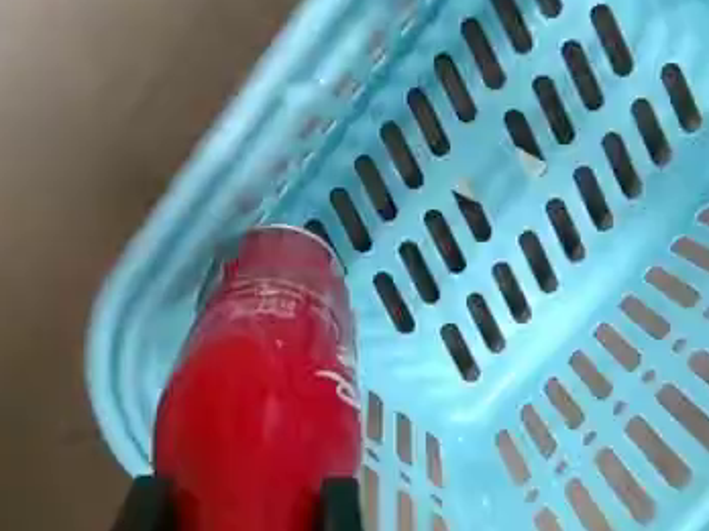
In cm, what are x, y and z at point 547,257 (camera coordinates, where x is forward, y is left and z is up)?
(43.5, -10.3, 0.4)

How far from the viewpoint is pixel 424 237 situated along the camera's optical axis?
42.8cm

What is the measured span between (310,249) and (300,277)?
29 millimetres

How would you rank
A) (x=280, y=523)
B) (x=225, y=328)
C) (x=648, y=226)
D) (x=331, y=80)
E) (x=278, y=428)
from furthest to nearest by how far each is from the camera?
(x=648, y=226)
(x=331, y=80)
(x=225, y=328)
(x=278, y=428)
(x=280, y=523)

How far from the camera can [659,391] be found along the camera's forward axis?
0.39m

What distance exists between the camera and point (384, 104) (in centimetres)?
40.5

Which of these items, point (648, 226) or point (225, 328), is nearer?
point (225, 328)

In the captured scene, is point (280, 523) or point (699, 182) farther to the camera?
point (699, 182)

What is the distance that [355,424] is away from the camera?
18.1cm

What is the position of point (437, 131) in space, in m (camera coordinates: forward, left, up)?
(0.414, -0.042, 0.069)

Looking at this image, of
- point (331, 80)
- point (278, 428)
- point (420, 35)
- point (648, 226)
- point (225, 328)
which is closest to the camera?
point (278, 428)

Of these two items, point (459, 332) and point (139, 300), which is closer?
point (139, 300)

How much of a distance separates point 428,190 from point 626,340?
0.419 ft

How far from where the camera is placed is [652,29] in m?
0.40

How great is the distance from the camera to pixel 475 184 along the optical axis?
0.42 metres

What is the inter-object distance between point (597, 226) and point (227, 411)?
0.32 meters

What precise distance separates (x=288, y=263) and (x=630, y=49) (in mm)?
258

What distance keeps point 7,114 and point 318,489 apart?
334 millimetres

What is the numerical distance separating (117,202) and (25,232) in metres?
0.06

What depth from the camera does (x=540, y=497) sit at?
396 millimetres

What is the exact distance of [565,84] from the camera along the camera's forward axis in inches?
16.19

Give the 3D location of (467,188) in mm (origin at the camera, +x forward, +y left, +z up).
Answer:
(423, -59, 41)

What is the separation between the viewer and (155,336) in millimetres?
266
